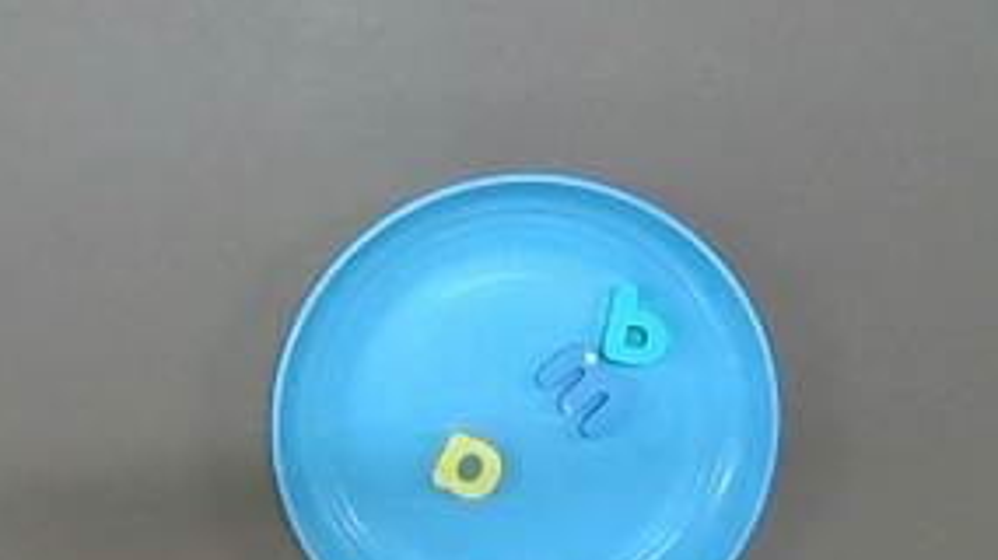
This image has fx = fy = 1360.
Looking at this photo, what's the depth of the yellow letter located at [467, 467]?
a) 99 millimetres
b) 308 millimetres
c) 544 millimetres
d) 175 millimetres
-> c)
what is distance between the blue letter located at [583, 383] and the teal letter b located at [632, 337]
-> 26 millimetres
